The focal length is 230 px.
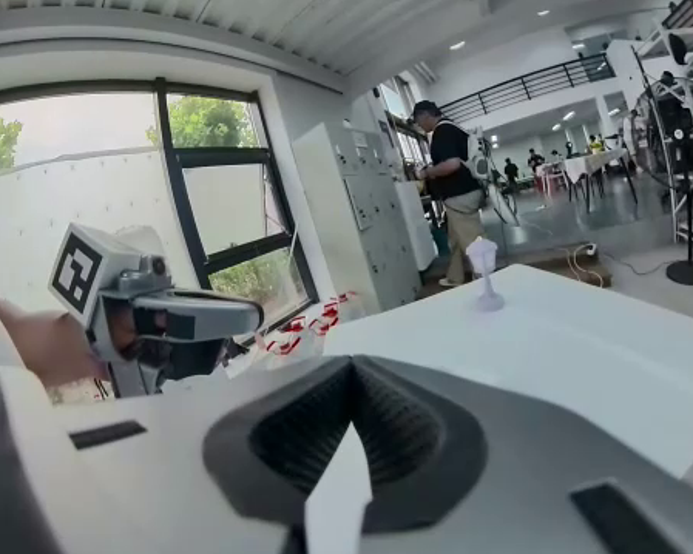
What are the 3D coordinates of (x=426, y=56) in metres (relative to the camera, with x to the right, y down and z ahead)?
(0.919, -2.456, 1.828)

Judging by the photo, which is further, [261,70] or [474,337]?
[261,70]

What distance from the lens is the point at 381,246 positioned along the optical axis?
1961 mm

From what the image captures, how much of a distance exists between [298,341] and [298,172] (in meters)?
1.391

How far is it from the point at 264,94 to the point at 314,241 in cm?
153.4

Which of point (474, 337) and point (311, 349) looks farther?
point (311, 349)

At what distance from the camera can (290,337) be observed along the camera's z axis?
4.659 feet

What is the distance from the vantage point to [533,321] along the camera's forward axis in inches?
17.19

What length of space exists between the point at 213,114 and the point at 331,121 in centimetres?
127.0

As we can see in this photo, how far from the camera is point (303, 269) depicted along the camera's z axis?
7.324ft

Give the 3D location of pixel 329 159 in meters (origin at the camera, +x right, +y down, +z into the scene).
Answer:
(-0.134, -0.895, 1.630)

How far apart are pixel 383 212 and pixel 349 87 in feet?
6.291

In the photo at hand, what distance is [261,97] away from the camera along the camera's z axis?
1795 millimetres

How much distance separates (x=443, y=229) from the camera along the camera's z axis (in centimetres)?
304.8

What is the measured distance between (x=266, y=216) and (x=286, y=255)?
1.375 ft

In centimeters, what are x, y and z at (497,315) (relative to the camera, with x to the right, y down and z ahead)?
(36.8, 10.5, 51.6)

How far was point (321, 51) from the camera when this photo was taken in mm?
1780

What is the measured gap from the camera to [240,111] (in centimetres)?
176.4

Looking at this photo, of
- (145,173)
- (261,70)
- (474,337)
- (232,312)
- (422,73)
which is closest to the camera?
(232,312)

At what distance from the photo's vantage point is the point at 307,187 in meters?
1.866

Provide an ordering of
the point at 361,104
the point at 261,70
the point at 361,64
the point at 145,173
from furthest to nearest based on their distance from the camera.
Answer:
the point at 361,104, the point at 361,64, the point at 261,70, the point at 145,173

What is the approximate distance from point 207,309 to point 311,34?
2.673 m

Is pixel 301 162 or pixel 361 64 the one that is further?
pixel 361 64
